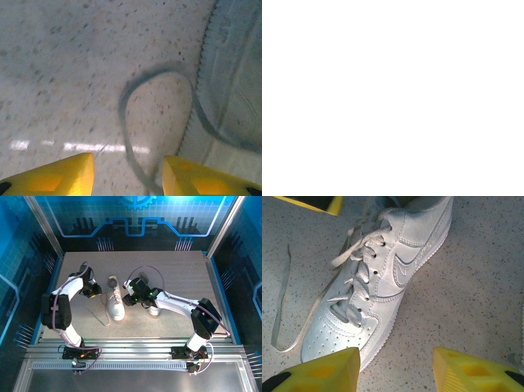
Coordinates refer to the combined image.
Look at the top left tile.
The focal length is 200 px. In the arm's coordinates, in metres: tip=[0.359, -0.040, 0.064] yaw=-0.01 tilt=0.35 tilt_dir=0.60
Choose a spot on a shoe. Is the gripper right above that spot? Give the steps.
Shoe: pixel (253, 72)
Going straight down, the gripper lands at: (107, 121)
Offset right in the picture ≈ 0.069 m
Offset up in the picture ≈ 0.040 m
Picture right, in the arm's axes = (cos(yaw), sin(yaw)) = (cos(-0.01), sin(-0.01)) = (1.000, -0.010)
Picture up, in the arm's axes = (-sin(yaw), cos(yaw)) = (0.010, 1.000)
Move = offset right * picture right + offset up * picture up = 0.069 * (1.000, -0.010) + 0.040 * (0.010, 1.000) = (0.069, 0.039) m
Target = tip + move = (0.359, -0.040) + (0.069, 0.039) = (0.428, -0.001) m
Length of the move = sqrt(0.069^2 + 0.039^2) = 0.079 m
Lined up (within 0.02 m)? 0.079 >= 0.02, so no
